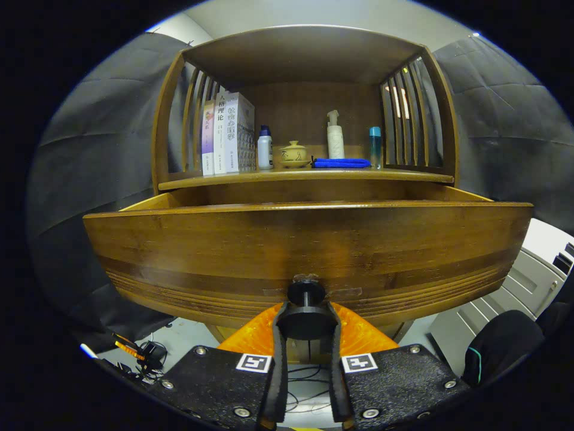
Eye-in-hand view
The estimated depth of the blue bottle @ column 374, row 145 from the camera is 18.8 inches.
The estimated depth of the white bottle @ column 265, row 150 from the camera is 19.0 inches.
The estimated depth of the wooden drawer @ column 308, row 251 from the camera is 5.3 inches.
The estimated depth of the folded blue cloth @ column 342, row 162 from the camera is 17.3 inches.
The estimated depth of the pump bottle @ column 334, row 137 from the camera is 19.2 inches.
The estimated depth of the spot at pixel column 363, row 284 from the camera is 5.4 inches.
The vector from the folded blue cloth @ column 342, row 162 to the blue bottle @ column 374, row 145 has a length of 5.6 inches.
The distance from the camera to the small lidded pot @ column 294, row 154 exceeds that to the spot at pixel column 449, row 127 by 10.3 inches.
